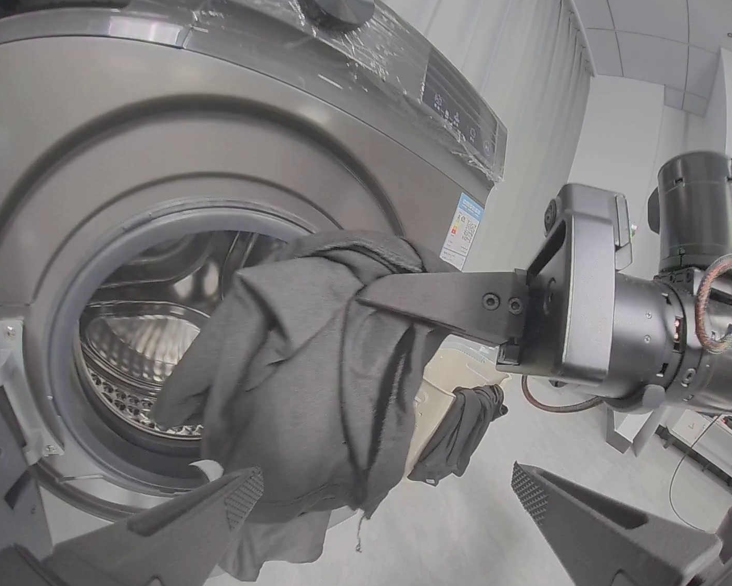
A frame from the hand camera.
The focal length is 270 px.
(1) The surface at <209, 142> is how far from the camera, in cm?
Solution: 16.2cm
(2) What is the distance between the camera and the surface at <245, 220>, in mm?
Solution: 194mm
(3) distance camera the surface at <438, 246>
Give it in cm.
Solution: 33.1cm
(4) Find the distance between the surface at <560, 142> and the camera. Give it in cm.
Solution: 158.0cm
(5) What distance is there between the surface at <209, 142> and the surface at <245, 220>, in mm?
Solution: 61mm
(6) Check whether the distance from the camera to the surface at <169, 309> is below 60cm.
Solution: Yes
